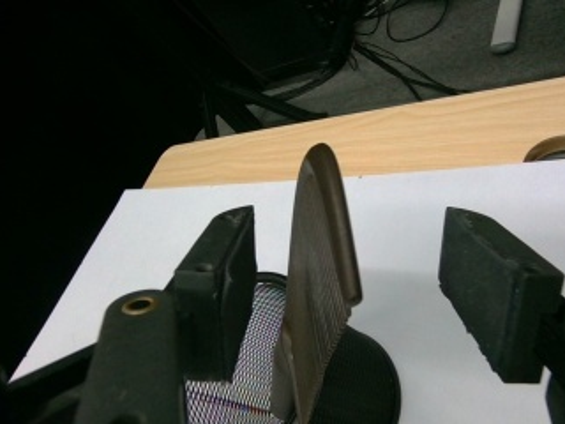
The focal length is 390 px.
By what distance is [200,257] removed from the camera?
0.246 ft

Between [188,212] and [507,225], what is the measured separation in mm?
339

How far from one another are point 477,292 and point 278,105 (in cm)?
146.9

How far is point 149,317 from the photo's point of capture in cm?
6.5

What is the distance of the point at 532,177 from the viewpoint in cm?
23.5

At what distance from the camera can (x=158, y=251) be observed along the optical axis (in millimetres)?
452

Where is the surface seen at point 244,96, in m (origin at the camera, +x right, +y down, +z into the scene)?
(-0.143, -0.449, 1.505)

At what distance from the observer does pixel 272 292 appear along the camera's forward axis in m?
0.200

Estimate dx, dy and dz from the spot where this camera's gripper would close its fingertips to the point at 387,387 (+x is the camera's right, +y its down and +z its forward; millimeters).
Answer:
(42, 95, 105)

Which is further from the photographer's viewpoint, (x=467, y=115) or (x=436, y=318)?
(x=467, y=115)

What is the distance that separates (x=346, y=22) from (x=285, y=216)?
4.769ft

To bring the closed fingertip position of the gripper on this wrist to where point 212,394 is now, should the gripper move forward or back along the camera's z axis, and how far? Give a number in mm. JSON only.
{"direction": "forward", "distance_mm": 95}

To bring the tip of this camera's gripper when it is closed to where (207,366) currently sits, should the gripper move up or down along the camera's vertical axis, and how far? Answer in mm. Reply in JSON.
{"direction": "down", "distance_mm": 24}

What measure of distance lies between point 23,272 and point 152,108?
0.704 m

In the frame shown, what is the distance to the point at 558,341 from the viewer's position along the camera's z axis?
0.061m

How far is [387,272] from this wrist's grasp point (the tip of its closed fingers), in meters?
0.167

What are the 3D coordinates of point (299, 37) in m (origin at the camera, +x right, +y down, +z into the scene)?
(0.069, -0.681, 1.495)

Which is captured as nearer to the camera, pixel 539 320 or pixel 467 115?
pixel 539 320

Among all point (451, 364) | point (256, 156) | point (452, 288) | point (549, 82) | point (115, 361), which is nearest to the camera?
point (115, 361)

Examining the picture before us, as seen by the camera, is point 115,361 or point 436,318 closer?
point 115,361

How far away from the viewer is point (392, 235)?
0.910 feet

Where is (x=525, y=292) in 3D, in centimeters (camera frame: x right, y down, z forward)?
(4.3, 1.4, 6.5)

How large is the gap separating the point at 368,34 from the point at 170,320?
173.7 cm

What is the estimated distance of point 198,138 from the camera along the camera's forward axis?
164.5cm

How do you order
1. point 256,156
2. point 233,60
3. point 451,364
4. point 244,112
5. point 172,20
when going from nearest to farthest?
point 451,364
point 256,156
point 172,20
point 233,60
point 244,112

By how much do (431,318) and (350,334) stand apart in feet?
0.176

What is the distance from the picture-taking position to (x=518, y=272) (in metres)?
0.066
